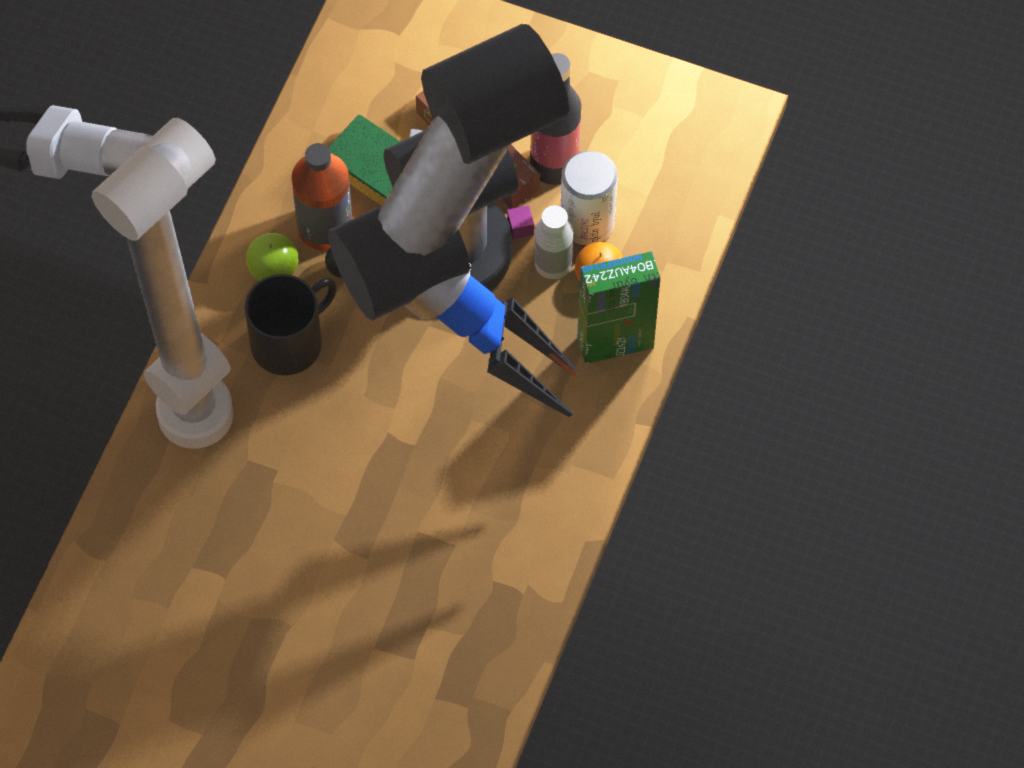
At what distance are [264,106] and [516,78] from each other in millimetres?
1557

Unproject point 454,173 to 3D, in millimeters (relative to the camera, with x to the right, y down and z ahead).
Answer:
(-61, -222, 3410)

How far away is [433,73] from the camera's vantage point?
335.2 cm

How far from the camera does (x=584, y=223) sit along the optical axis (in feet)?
12.659

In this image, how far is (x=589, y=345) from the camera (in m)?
3.799

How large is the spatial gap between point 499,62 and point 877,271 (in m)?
1.498

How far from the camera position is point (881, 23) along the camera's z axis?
4922 millimetres

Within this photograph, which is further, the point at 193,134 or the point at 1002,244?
the point at 1002,244

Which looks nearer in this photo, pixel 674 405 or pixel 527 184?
pixel 527 184

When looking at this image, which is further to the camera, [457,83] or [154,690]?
[154,690]

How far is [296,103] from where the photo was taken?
13.119 feet

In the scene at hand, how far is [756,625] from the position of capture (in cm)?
448.9

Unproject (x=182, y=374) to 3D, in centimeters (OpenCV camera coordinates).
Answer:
(-37.3, -1.1, 365.7)

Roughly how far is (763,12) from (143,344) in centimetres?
107.9

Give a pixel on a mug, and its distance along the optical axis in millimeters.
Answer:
(286, 322), 3860 millimeters

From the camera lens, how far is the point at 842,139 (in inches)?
190.24

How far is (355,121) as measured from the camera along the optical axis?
155.51 inches

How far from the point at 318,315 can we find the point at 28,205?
112.1 cm
